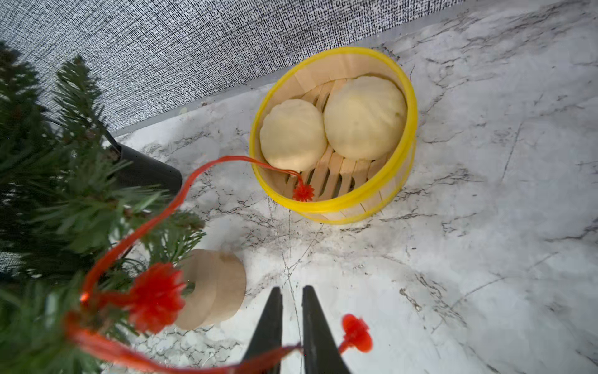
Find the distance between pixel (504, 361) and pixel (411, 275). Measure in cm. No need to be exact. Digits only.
7
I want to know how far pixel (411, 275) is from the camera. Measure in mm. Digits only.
179
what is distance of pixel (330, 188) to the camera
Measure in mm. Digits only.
207
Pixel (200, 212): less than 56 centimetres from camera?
yes
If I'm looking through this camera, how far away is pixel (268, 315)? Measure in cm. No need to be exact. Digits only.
8
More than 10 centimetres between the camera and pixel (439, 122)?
yes
